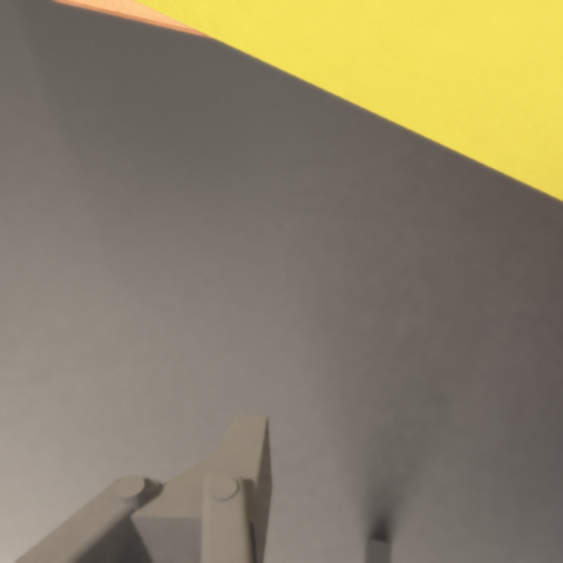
To point directly at the spot at pixel (317, 13), which way does the arm need to shift in the wrist camera view, upward or downward?
Up, toward the spot at pixel (317, 13).
To point directly at the spot at pixel (367, 42), which way does the arm need to shift in the wrist camera view, upward or downward?
Up, toward the spot at pixel (367, 42).
Which way should the end effector shift to line up with the spot at pixel (367, 42), left or right?
The spot at pixel (367, 42)? left.
